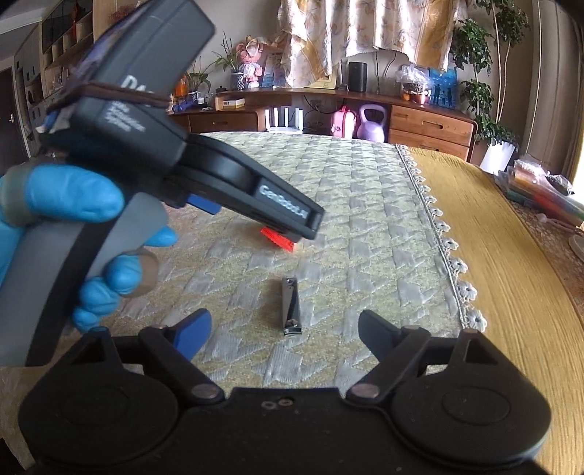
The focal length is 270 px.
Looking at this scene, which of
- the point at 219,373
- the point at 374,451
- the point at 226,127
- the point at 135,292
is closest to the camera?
the point at 374,451

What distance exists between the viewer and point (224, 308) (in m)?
0.20

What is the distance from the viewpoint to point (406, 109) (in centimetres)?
127.3

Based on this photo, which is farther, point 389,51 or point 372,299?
point 389,51

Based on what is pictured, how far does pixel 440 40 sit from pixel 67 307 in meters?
1.90

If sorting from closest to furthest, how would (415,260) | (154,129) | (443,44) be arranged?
(154,129) → (415,260) → (443,44)

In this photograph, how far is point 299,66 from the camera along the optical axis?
1511 mm

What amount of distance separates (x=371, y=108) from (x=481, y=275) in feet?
4.90

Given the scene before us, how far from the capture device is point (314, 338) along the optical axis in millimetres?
178

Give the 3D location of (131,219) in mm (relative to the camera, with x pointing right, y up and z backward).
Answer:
(-77, 15, -120)

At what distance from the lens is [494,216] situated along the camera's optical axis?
1.013 feet

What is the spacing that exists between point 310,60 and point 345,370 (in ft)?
6.11

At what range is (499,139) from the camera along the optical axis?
1099 mm

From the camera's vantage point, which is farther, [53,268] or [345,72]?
[345,72]

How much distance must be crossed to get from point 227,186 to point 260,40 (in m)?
2.01

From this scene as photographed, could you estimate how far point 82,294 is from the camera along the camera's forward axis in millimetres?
101

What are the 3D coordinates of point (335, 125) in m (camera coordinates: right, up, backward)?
(0.292, 0.746, -1.501)

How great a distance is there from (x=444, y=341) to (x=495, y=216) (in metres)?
0.35

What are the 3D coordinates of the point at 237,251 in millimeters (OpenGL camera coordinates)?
(-46, -2, -254)

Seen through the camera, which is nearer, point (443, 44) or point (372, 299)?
point (372, 299)

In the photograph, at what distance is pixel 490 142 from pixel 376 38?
2.956 feet

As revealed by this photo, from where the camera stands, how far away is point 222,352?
16.9 centimetres

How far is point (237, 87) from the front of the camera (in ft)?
5.37
